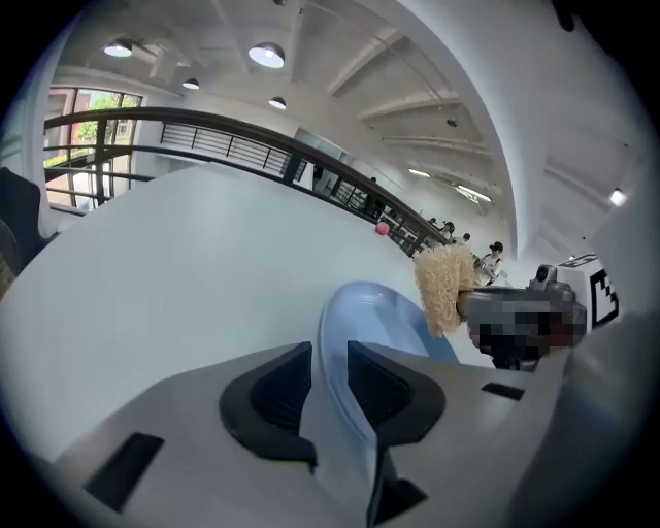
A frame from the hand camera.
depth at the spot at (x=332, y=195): 6.140 m
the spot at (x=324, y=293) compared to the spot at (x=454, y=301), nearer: the spot at (x=454, y=301)
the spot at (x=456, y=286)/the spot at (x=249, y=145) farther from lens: the spot at (x=249, y=145)
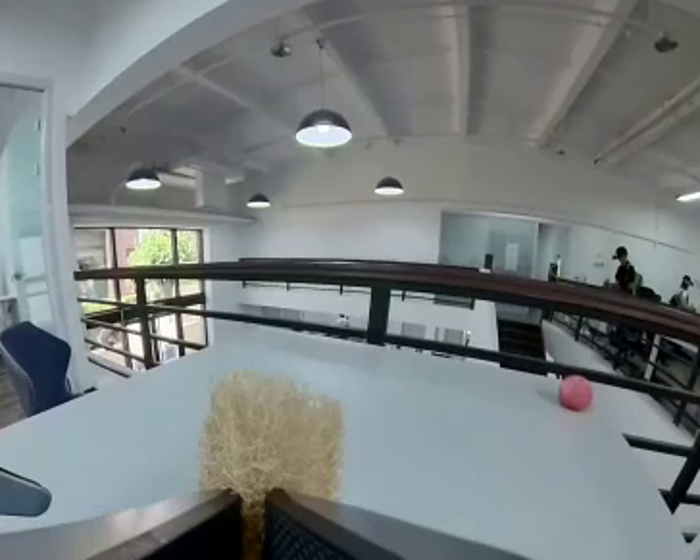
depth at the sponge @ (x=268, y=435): 0.092 m
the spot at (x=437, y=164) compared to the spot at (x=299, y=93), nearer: the spot at (x=299, y=93)
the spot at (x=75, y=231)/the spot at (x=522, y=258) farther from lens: the spot at (x=522, y=258)
